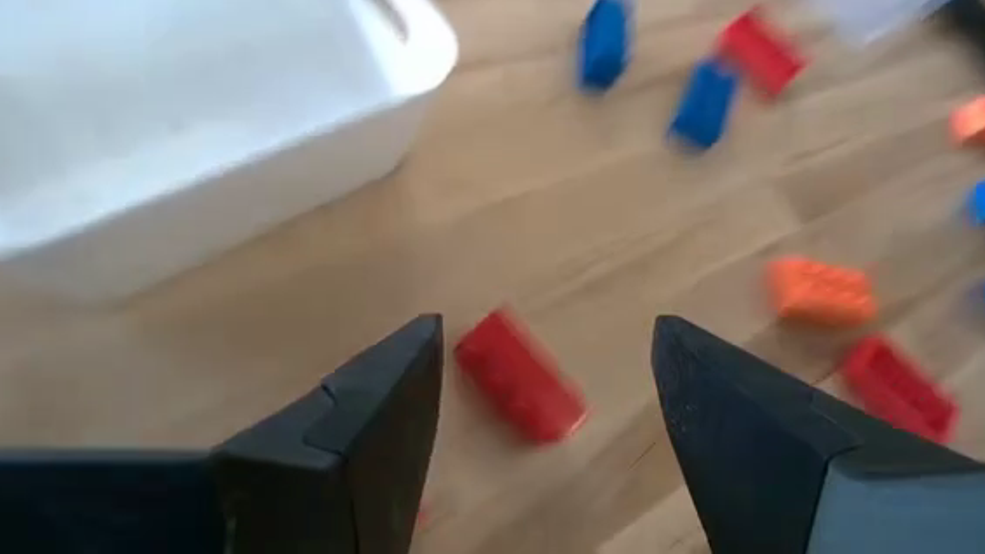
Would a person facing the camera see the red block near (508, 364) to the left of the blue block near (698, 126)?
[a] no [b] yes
[a]
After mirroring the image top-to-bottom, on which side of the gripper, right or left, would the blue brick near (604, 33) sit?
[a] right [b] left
[a]
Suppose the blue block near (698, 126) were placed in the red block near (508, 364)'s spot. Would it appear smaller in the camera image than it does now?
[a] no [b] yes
[a]
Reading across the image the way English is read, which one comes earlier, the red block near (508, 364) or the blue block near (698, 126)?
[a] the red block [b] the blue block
[a]
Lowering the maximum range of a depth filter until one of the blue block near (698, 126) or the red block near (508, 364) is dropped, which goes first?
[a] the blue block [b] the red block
[a]
